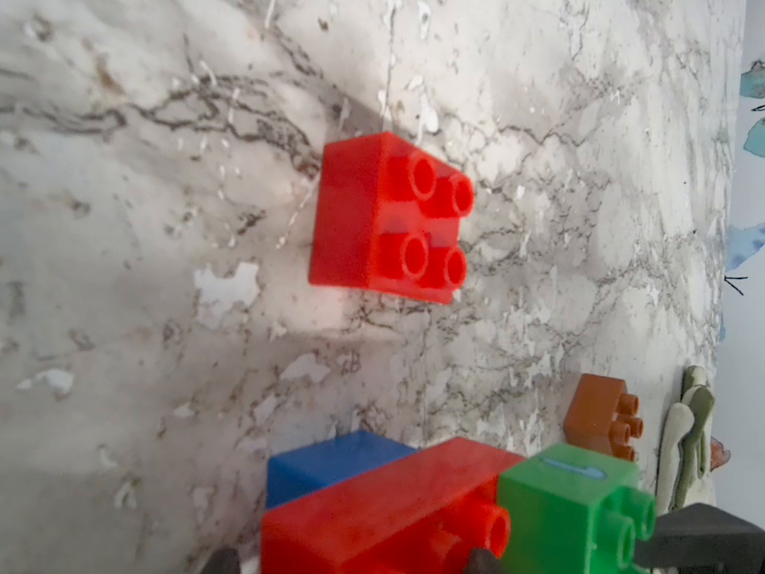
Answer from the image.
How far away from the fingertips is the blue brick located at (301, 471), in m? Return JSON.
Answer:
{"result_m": 0.018}
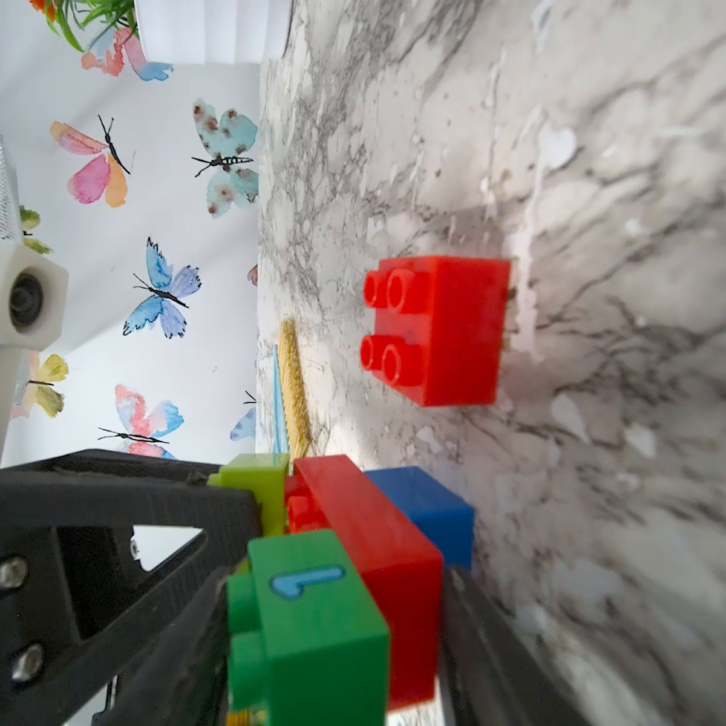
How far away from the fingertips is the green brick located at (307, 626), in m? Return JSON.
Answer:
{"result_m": 0.035}
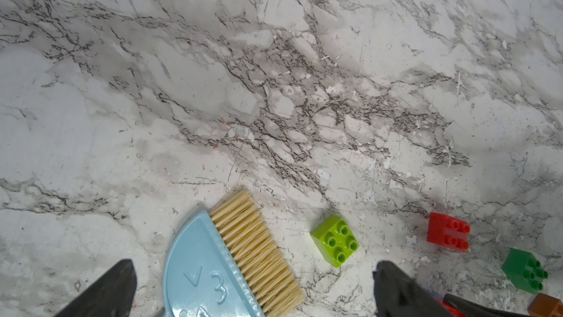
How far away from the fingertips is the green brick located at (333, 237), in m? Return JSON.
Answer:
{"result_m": 0.158}
